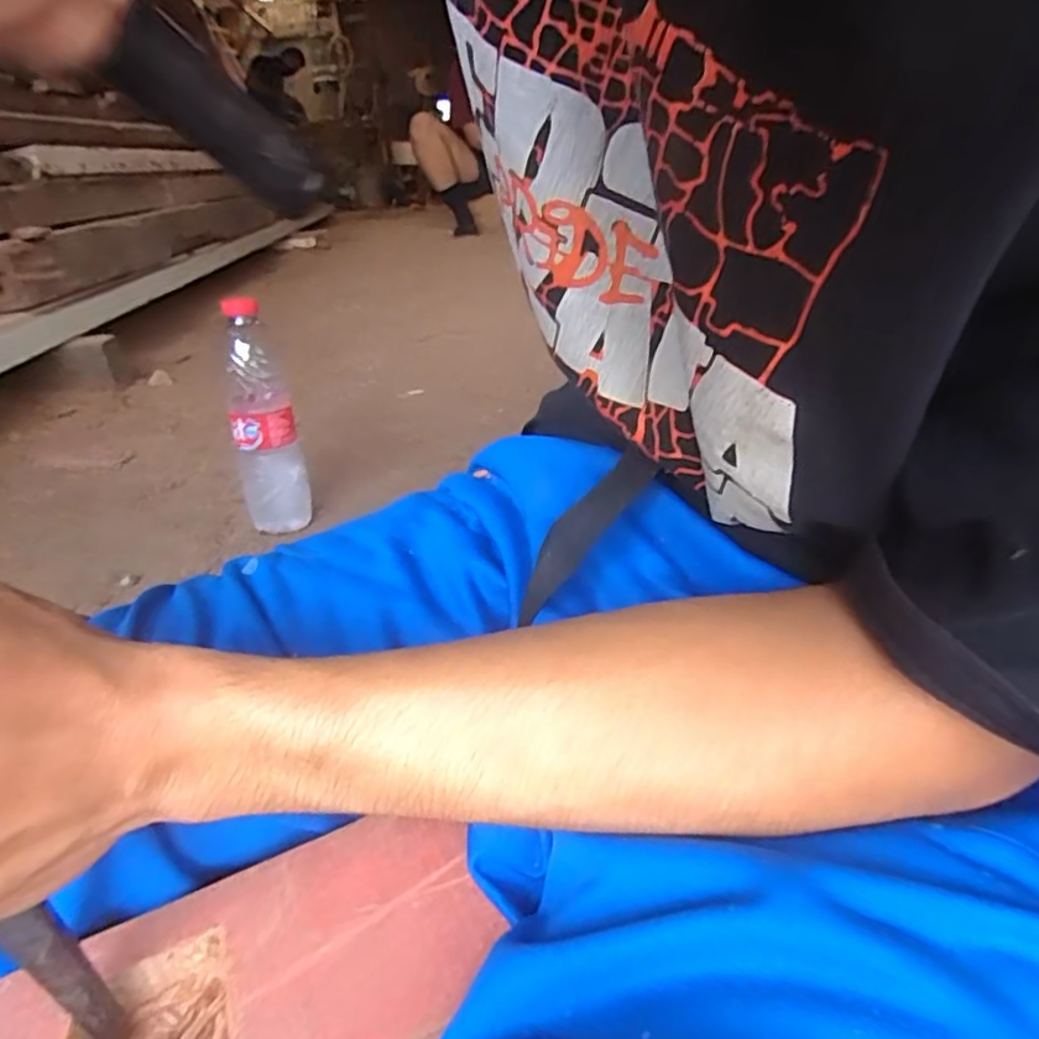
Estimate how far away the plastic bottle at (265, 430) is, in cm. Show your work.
Edges: (235, 295), (284, 535)
Physical size ≈ 24.0 cm
Size in pixels = sqrt((284 - 235)^2 + (535 - 295)^2) = 245 px
Focal length ≈ 720 px
Distance from the camera = focal length * physical size / size in pixels = 720 * 24.0 / 245 = 70.5 cm
